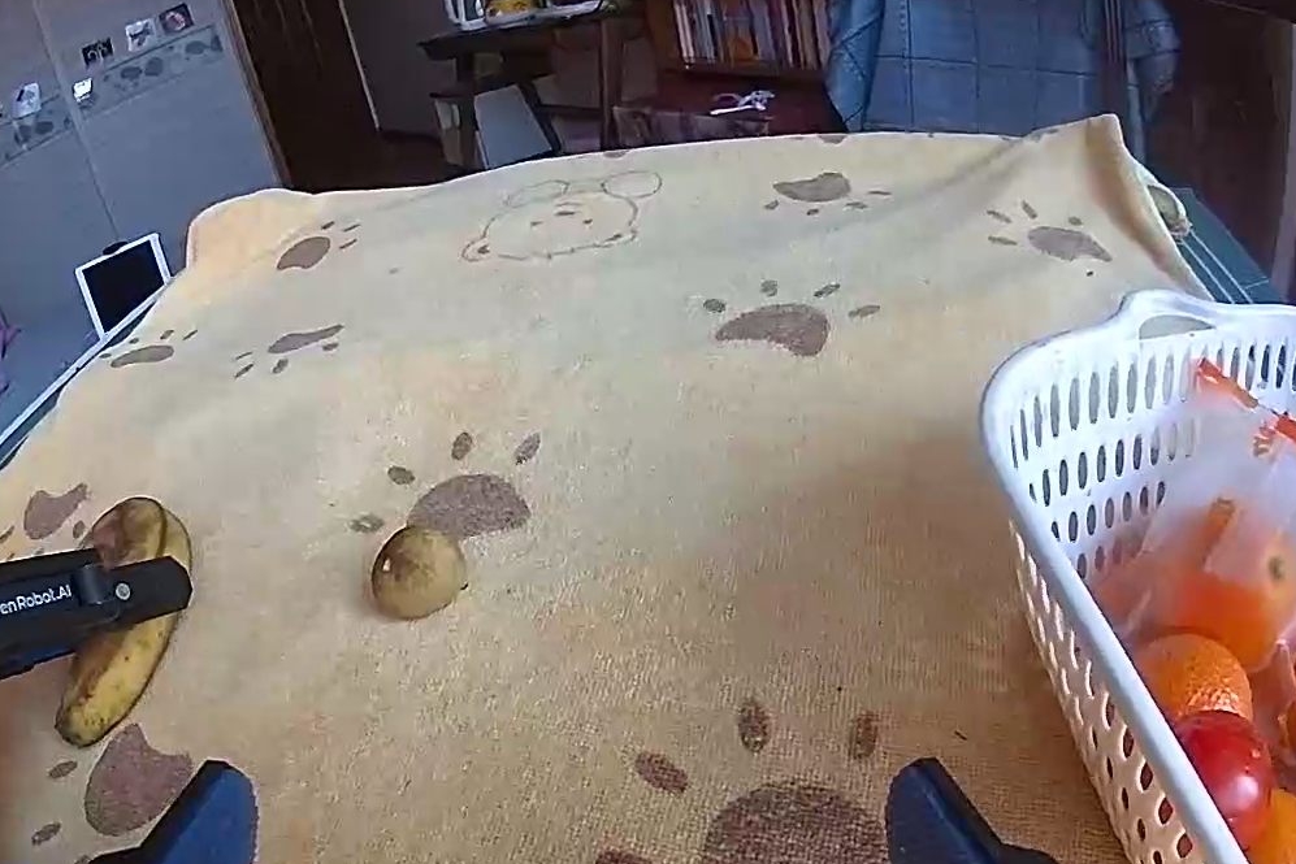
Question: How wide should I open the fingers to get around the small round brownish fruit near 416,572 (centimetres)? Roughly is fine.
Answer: 3 centimetres

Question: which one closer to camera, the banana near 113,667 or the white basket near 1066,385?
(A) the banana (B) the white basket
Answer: (B)

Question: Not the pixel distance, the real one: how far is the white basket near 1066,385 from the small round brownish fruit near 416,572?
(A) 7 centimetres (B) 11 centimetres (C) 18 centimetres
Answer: (C)

